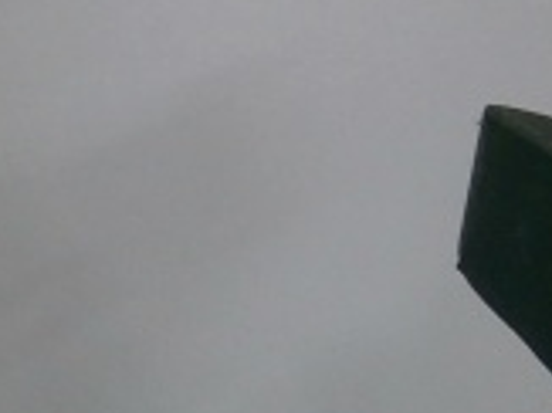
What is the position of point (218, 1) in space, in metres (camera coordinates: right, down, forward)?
(-0.015, -0.054, 0.191)

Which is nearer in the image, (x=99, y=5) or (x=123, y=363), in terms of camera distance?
(x=123, y=363)

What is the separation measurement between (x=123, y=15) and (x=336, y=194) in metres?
0.07

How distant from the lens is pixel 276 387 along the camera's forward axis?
0.16m

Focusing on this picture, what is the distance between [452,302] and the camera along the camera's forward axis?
0.19 meters

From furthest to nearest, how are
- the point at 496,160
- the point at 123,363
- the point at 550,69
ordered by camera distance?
the point at 550,69, the point at 123,363, the point at 496,160

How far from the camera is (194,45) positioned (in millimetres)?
182

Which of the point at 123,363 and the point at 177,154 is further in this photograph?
the point at 177,154

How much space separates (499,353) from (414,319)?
2.3cm

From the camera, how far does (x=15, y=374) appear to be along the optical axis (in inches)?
5.44

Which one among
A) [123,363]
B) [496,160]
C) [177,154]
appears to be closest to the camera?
[496,160]

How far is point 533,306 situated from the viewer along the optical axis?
0.334ft

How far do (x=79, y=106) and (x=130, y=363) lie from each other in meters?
0.06

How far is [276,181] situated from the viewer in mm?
178

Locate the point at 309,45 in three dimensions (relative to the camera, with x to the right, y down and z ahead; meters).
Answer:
(0.008, -0.043, 0.198)

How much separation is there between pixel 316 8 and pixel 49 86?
0.08 m

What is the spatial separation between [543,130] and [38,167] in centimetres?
10.0

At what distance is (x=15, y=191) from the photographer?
0.15 m

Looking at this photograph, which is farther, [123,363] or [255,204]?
[255,204]

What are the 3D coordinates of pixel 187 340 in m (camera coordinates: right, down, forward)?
(-0.019, 0.028, 0.155)

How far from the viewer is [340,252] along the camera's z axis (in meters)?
0.18

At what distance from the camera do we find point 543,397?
0.19 m

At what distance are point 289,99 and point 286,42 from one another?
0.057 ft
